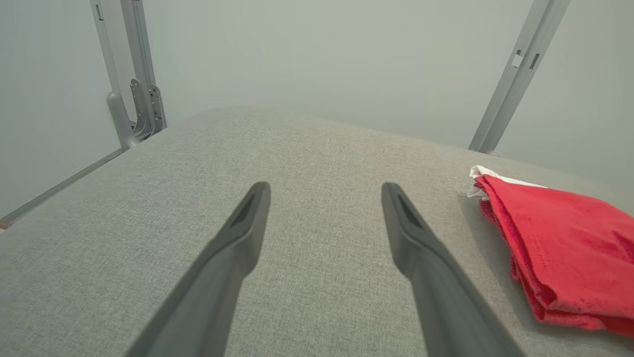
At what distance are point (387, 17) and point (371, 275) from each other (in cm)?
59.5

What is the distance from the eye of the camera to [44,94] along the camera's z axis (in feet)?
1.708

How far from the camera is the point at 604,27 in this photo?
0.535 m

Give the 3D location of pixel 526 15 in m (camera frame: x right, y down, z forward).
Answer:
(0.438, -0.342, 0.555)

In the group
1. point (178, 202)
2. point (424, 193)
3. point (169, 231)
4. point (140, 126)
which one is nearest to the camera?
point (169, 231)

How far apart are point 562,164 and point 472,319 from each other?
87.5 cm

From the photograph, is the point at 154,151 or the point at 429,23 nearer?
the point at 154,151

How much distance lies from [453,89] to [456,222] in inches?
19.84

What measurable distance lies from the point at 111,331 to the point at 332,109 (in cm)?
65.9

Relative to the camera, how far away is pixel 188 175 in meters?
0.285

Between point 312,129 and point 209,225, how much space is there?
0.734 ft

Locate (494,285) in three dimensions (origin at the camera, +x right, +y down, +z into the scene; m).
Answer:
(0.140, 0.084, 0.214)

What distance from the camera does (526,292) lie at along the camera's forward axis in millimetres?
202

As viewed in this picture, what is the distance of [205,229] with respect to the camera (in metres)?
0.229

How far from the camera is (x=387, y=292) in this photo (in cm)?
20.0

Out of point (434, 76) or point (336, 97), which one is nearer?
point (434, 76)

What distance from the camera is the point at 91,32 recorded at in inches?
23.24

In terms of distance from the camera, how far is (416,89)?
0.673m

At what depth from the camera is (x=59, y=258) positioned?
0.194m

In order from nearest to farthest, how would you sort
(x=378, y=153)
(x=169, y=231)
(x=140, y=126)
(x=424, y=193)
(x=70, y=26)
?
(x=169, y=231)
(x=424, y=193)
(x=378, y=153)
(x=70, y=26)
(x=140, y=126)

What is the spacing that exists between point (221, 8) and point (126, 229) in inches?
24.75

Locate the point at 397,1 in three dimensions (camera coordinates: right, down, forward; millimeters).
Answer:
(174, -381, 586)

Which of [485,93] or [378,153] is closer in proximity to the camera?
[378,153]
